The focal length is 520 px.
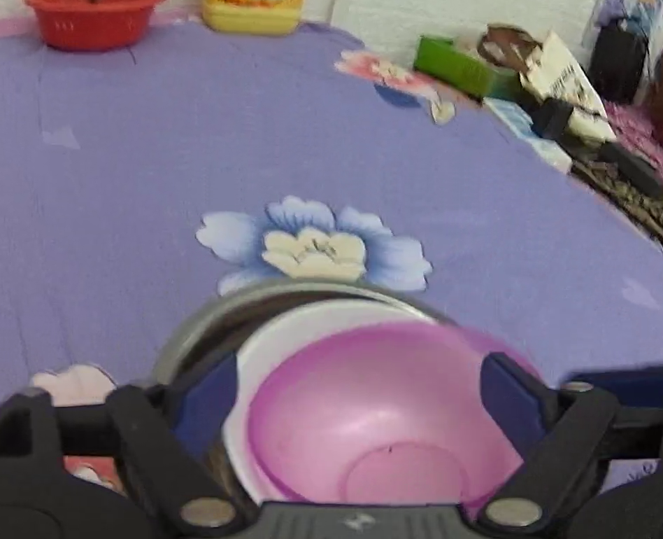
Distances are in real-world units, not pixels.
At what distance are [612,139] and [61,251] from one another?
3.077 ft

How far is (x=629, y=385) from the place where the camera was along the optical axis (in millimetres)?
162

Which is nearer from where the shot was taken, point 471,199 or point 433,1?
point 471,199

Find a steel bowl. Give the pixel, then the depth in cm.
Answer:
[201,328], 18.6 cm

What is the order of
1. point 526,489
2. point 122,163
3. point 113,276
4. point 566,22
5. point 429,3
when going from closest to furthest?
point 526,489 → point 113,276 → point 122,163 → point 429,3 → point 566,22

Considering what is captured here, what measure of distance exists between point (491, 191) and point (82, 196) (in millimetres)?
325

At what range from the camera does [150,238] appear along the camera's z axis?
11.72 inches

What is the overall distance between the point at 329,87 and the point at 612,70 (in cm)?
109.6

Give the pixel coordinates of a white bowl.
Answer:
(277,341)

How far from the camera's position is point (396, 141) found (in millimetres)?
469

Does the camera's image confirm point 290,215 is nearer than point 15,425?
No

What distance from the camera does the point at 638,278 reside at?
14.70 inches

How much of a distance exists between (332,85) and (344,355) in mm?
435

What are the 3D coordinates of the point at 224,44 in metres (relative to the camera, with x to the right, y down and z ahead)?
(-0.140, -0.284, 0.611)

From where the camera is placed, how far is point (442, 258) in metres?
0.34

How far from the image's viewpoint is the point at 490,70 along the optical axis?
33.05 inches

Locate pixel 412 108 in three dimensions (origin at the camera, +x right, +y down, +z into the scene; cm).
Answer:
(8.7, -17.4, 54.2)

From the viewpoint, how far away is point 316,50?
26.15 inches

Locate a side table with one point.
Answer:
(627, 117)

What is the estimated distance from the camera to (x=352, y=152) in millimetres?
435

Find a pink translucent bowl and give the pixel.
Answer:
(375, 427)
